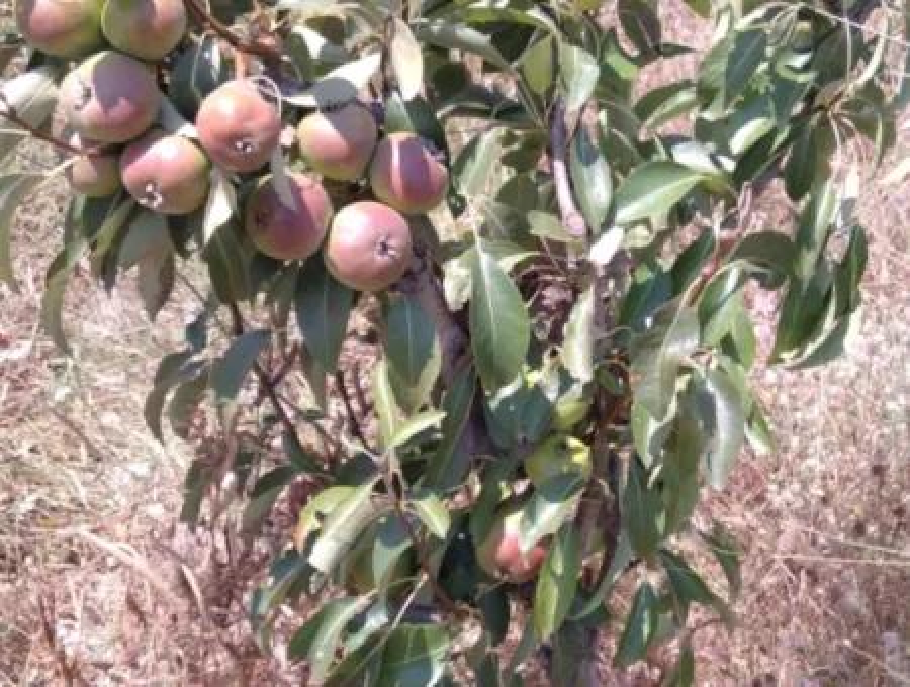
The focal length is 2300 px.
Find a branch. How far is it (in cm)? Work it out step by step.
Location: (265, 378)
Endpoints: (231, 304), (300, 445)
Size in the image = √((300 - 231)² + (445 - 304)²) = 157 px
Actual size ≈ 10.4 cm
Distance = focal length · actual size / size in the image = 2300 · 10.4 / 157 = 152.4 cm
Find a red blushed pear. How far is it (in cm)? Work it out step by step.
Location: (110, 97)
Endpoints: (61, 102), (160, 93)
Size in the image = √((160 - 61)² + (102 - 93)²) = 99 px
Actual size ≈ 5.2 cm
Distance = focal length · actual size / size in the image = 2300 · 5.2 / 99 = 120.8 cm
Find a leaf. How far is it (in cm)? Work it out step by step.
Location: (496, 322)
Endpoints: (482, 243), (504, 384)
Size in the image = √((504 - 482)² + (384 - 243)²) = 143 px
Actual size ≈ 8.0 cm
Distance = focal length · actual size / size in the image = 2300 · 8.0 / 143 = 128.7 cm
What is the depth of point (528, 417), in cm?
136.2
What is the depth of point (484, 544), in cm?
140.1
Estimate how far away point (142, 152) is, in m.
1.211
